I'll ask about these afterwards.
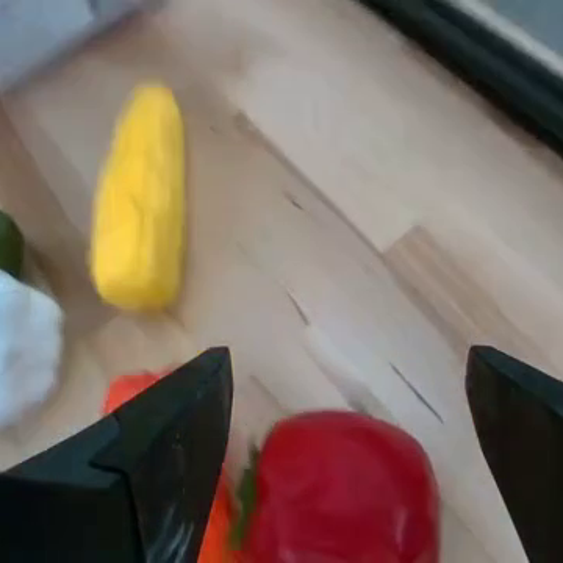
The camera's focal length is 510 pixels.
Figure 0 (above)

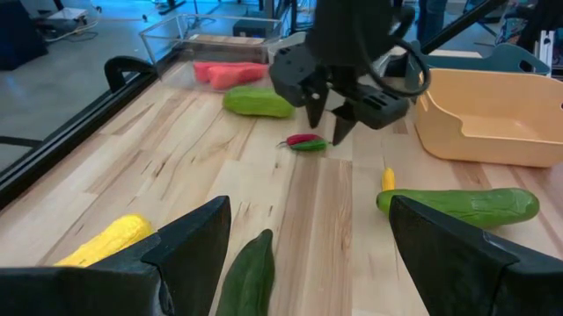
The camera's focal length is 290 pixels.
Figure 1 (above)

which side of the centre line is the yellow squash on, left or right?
left
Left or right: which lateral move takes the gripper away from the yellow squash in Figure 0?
right
